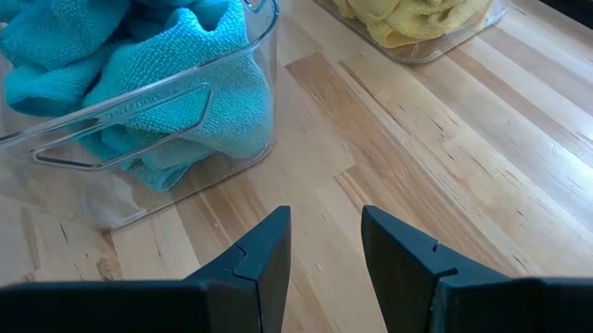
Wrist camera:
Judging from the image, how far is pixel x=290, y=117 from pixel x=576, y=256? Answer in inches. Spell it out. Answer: Eight inches
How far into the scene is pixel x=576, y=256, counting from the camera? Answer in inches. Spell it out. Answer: Seven inches
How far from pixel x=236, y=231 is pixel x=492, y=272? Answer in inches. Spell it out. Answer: Six inches
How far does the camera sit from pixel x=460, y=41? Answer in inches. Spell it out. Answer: Eleven inches
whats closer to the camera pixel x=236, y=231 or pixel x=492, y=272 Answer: Pixel x=492, y=272
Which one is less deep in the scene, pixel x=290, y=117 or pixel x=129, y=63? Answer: Pixel x=129, y=63
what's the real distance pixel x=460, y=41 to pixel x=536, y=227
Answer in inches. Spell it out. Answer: Seven inches
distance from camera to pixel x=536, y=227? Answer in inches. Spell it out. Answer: Eight inches
